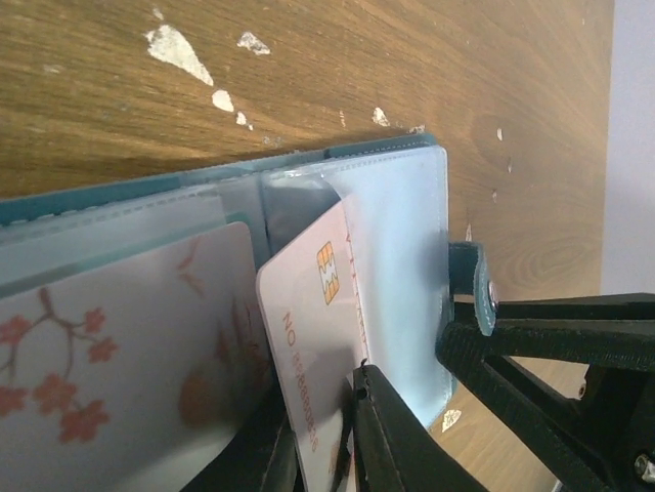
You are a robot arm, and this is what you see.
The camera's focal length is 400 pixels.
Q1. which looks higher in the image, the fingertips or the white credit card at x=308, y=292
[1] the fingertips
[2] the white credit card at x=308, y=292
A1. 2

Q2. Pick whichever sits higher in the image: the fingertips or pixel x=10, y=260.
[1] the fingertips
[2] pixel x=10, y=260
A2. 2

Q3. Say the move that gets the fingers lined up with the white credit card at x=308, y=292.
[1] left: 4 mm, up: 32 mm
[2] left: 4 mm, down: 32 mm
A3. 1

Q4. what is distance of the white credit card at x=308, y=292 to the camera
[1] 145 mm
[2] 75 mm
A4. 2

